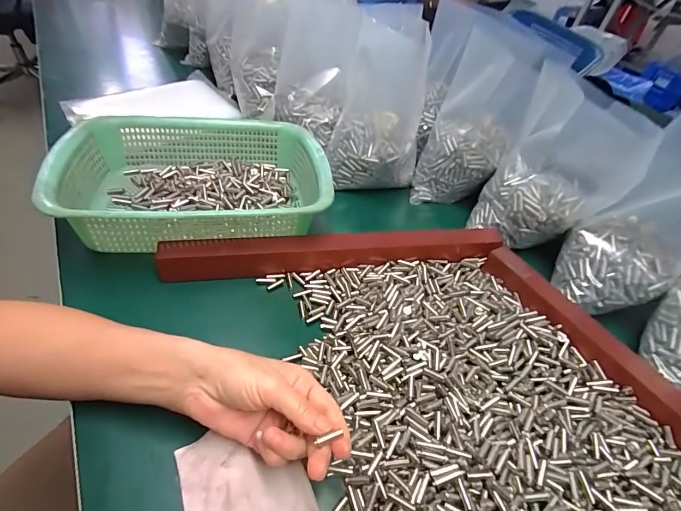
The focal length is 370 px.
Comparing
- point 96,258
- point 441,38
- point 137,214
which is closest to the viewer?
point 137,214

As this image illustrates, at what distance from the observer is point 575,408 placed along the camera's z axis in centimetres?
34.2

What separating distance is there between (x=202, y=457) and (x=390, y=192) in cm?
42.8

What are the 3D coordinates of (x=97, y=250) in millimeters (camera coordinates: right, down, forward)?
(-252, -5, 375)

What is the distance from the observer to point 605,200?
40.9cm

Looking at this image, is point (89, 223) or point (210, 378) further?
point (89, 223)

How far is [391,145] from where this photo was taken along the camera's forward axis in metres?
0.519

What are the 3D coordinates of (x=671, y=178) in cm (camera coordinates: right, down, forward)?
(32.0, -7.5, 37.1)

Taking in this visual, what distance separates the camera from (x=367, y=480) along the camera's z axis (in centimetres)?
27.9

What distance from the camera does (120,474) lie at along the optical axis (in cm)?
27.0

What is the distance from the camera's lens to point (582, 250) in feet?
1.394

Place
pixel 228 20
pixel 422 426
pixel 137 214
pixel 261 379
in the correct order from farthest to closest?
pixel 228 20 → pixel 137 214 → pixel 422 426 → pixel 261 379

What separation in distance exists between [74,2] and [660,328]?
5.692 ft

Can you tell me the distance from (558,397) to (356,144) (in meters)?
0.370

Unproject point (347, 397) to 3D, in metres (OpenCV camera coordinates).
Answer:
(0.005, 0.119, 0.313)

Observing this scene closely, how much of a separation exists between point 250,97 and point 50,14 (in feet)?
3.818

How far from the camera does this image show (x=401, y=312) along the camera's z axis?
386 millimetres

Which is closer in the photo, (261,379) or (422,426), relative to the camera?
(261,379)

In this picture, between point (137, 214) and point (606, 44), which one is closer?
point (137, 214)

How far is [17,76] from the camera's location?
6.157 feet

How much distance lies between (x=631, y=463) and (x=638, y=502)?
29 mm

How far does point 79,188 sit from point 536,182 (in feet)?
1.759

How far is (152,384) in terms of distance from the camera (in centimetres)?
26.8
